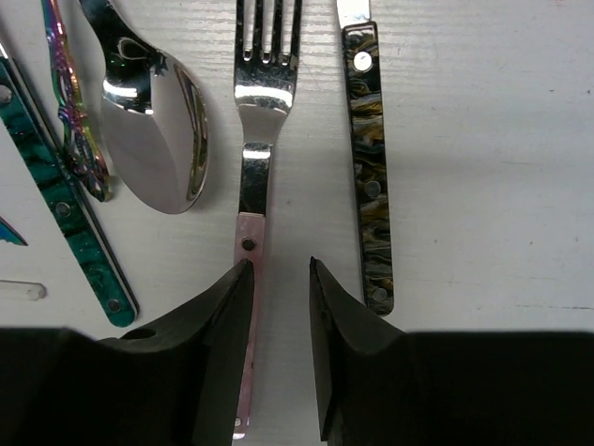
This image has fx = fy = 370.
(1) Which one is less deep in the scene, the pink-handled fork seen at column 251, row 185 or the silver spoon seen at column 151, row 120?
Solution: The silver spoon.
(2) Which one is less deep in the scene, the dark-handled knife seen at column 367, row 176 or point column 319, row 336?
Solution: Point column 319, row 336.
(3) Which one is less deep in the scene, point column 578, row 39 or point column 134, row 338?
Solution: Point column 134, row 338.
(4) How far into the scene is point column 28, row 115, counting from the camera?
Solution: 138 millimeters.
